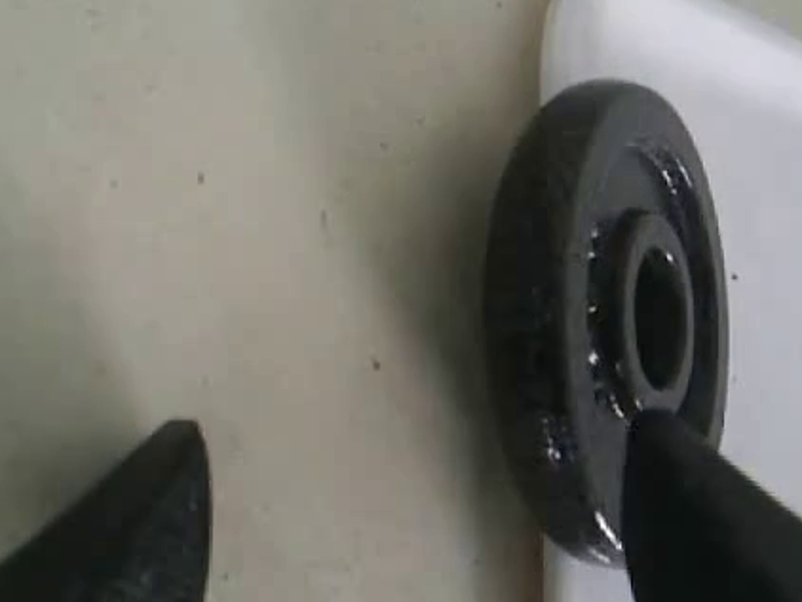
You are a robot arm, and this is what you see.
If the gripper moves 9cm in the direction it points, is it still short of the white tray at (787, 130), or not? yes
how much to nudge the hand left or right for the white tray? 11.6cm right
